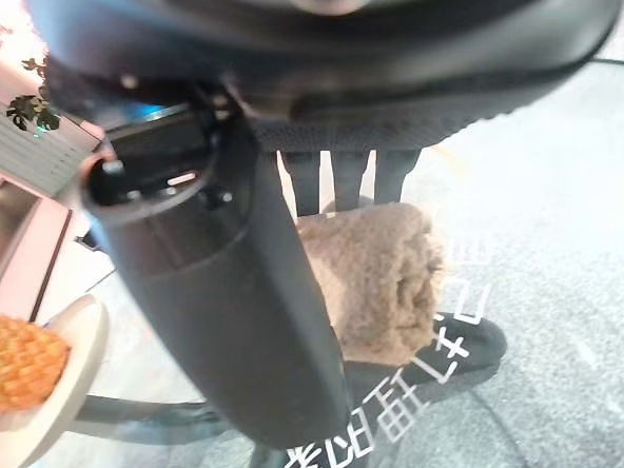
Q1. ok so pixel (1, 376) and pixel (434, 253), which one is further away from the camera in this shot
A1. pixel (1, 376)

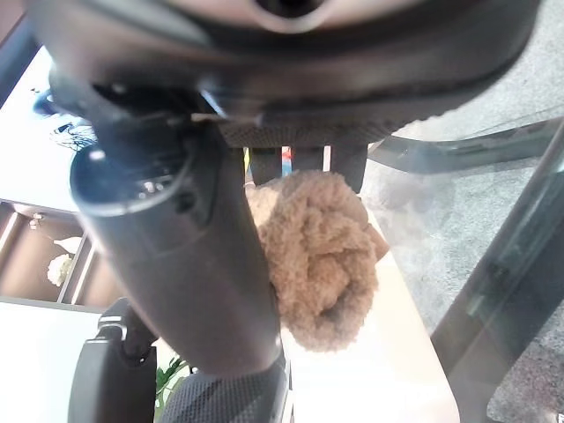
Q2. ok so pixel (298, 199) and pixel (449, 31), which one is further away from the camera in this shot
A2. pixel (298, 199)

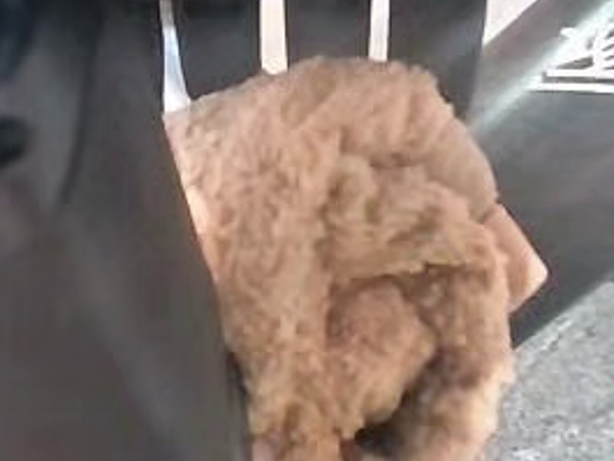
Q3. ok so pixel (487, 369) and pixel (598, 89), which one is further away from the camera in this shot
A3. pixel (598, 89)

